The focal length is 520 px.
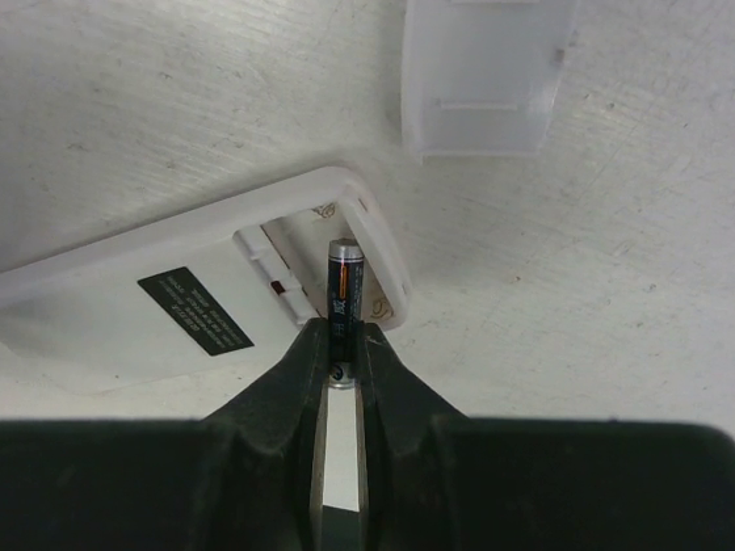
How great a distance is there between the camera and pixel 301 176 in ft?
0.446

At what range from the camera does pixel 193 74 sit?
0.388ft

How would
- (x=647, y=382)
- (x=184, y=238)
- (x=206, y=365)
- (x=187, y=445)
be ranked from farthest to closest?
(x=647, y=382) → (x=206, y=365) → (x=184, y=238) → (x=187, y=445)

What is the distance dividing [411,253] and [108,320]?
95mm

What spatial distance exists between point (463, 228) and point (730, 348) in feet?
0.366

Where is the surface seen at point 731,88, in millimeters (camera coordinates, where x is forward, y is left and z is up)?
(118, -83, 43)

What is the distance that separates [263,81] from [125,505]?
0.354ft

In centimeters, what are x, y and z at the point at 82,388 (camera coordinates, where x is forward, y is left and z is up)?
(18.7, 10.6, -4.2)

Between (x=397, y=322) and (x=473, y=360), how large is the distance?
47 mm

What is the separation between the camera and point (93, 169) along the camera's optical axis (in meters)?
0.137

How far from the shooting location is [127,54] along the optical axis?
115mm

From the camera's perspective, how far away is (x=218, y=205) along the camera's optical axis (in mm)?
142

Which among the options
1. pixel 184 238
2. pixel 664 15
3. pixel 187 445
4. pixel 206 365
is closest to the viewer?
pixel 187 445

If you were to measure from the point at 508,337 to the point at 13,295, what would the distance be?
16.0 cm

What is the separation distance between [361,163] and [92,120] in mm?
69

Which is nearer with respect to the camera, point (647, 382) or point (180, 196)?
point (180, 196)

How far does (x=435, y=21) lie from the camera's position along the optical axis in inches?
4.30

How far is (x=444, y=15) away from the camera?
10.8 cm

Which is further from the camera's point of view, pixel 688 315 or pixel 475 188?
pixel 688 315

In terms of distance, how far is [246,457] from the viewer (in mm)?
42

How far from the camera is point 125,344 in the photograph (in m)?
0.164

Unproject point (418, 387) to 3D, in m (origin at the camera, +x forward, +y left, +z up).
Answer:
(0.093, -0.009, -0.020)

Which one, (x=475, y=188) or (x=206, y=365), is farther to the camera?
(x=206, y=365)
